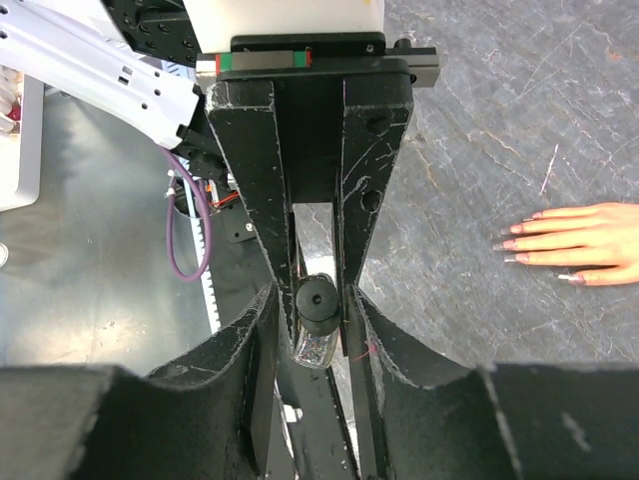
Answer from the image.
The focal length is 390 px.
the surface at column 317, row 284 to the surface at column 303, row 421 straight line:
36.3 cm
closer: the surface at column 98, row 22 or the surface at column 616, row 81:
The surface at column 98, row 22
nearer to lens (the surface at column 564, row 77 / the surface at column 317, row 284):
The surface at column 317, row 284
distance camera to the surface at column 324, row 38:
12.4 cm
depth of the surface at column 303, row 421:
44.2 cm
